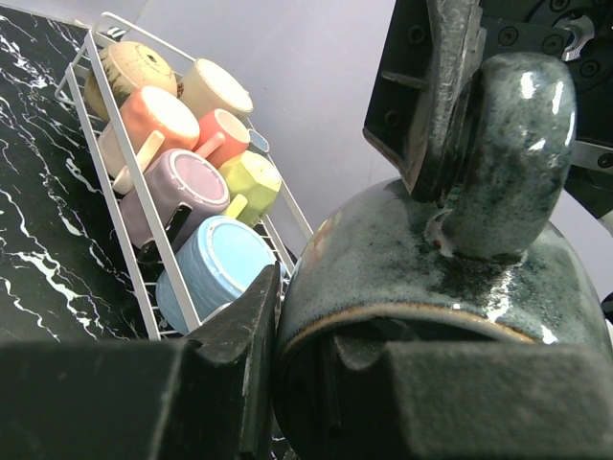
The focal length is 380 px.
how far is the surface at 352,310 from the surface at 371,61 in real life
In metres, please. 0.621 meters
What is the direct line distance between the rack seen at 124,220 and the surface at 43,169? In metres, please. 0.128 meters
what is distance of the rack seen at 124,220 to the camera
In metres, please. 0.376 meters
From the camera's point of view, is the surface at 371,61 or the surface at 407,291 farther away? the surface at 371,61
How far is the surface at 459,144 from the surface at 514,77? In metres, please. 0.016 meters
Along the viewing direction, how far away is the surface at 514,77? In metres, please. 0.072 meters
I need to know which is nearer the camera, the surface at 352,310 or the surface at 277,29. the surface at 352,310
